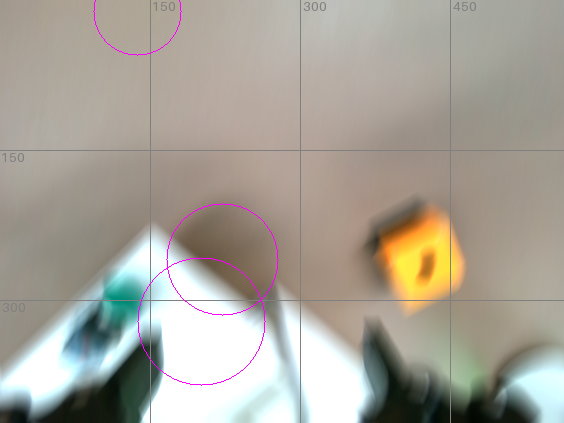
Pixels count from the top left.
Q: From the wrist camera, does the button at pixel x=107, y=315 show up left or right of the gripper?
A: I'm going with left.
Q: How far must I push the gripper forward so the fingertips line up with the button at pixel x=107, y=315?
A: 12 cm from the fingertips.
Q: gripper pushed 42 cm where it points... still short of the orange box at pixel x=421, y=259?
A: no
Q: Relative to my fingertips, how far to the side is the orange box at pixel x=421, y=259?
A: Should be 16 cm to the right.
